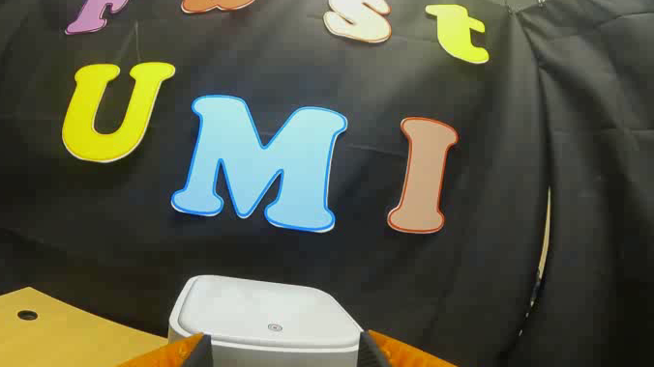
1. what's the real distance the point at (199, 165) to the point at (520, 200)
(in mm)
They're about 774 mm apart.
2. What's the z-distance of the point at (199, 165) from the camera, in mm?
That's 609 mm.
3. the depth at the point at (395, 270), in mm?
I'd say 691 mm.
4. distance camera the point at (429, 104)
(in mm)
720 mm, roughly.
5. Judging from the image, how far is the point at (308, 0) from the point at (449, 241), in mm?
805 mm
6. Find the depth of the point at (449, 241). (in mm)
Approximately 714 mm.
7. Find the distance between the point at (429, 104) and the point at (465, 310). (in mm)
approx 593 mm
